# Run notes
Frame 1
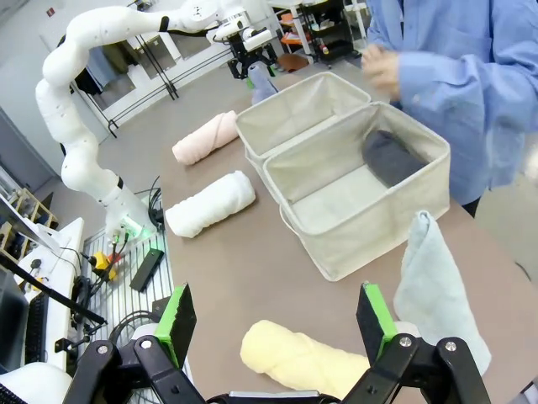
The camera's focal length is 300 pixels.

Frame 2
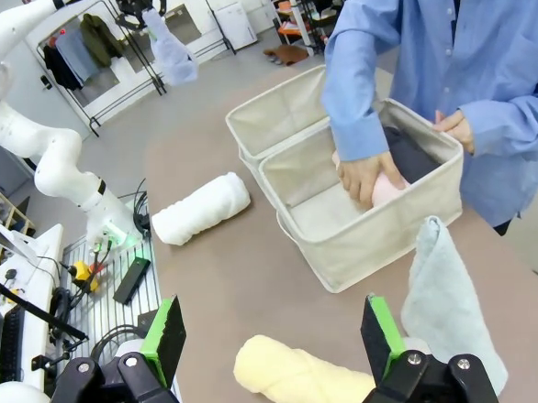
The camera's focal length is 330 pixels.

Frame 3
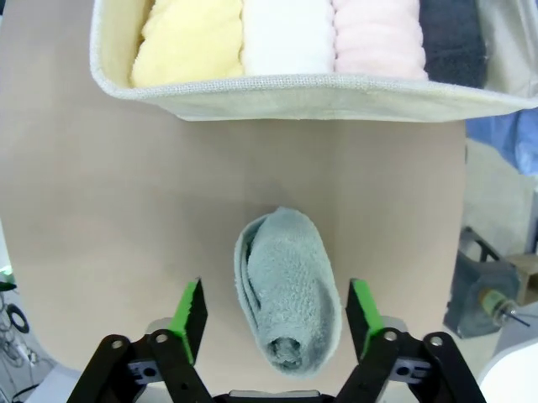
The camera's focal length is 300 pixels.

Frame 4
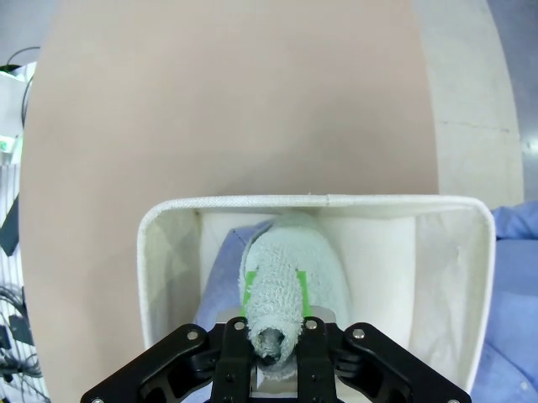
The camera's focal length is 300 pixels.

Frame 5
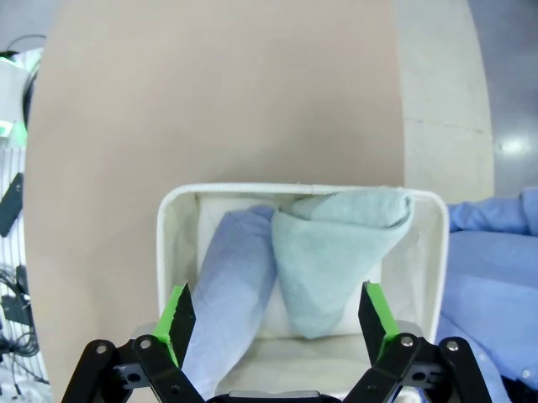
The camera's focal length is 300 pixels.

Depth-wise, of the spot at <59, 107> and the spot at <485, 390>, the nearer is the spot at <485, 390>.
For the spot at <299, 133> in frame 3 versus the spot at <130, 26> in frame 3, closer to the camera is the spot at <130, 26> in frame 3.
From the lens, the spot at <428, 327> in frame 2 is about 349 mm away.
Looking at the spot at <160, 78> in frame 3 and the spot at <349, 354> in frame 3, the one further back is the spot at <349, 354> in frame 3.
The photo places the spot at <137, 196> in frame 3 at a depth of 298 mm.
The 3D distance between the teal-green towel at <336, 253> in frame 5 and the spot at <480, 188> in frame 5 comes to 1560 mm.
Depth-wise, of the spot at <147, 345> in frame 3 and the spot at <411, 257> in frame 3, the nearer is the spot at <147, 345> in frame 3.
